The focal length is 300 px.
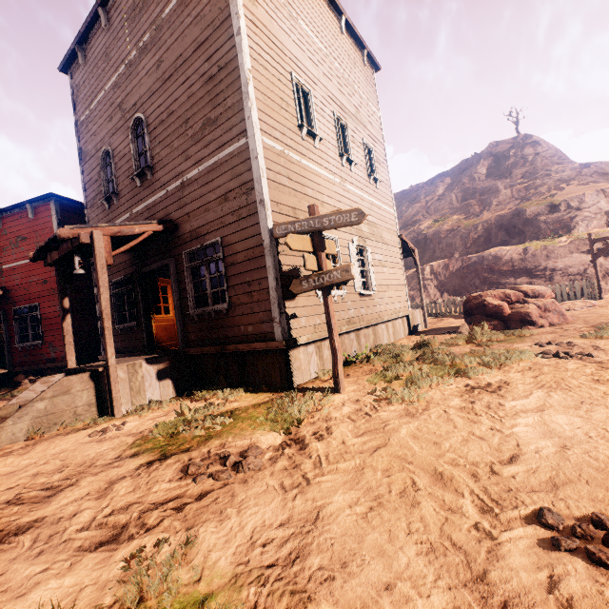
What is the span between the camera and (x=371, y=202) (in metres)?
10.4

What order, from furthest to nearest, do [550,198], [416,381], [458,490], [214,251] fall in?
1. [550,198]
2. [214,251]
3. [416,381]
4. [458,490]

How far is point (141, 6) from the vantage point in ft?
25.7

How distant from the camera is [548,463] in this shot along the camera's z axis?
249cm

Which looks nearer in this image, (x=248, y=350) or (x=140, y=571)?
(x=140, y=571)

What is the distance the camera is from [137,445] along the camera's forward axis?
4.16 m

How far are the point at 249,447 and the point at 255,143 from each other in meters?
5.28

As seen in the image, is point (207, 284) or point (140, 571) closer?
point (140, 571)

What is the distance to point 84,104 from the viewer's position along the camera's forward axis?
10.2 metres

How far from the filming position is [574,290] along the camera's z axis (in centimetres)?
1550

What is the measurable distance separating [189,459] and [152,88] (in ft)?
29.0

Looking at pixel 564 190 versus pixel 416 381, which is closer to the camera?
pixel 416 381

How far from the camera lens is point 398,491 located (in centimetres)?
246

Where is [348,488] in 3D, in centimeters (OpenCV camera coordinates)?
(37, 156, 258)

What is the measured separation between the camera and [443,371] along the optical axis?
527 cm

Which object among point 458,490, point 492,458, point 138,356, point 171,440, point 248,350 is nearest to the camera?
point 458,490

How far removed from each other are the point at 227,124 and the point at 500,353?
7.27m

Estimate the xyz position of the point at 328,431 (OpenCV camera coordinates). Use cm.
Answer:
(29, 151, 361)

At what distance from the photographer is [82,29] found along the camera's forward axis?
369 inches

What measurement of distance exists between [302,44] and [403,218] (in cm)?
3660

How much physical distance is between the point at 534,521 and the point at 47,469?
5118 mm

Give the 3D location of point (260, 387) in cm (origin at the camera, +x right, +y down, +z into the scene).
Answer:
(-90, 170, 622)

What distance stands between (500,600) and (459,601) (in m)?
0.21
